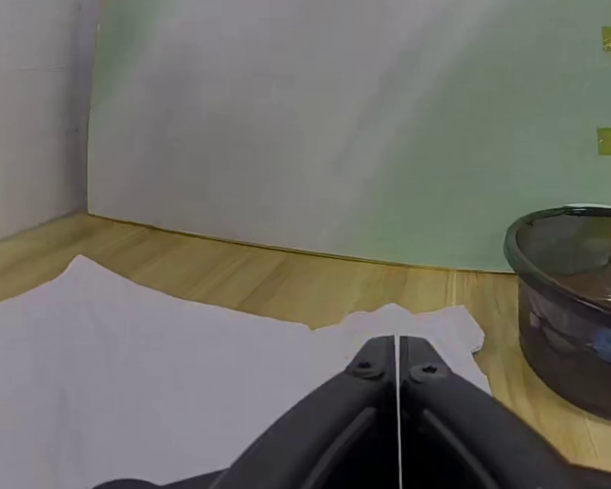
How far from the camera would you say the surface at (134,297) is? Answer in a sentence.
The camera is 23.2 inches from the surface at (134,297).

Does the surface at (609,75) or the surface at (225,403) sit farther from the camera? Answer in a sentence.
The farther one is the surface at (609,75).

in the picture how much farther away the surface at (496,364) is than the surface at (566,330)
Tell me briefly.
5.2 inches more distance.

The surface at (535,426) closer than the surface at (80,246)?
yes

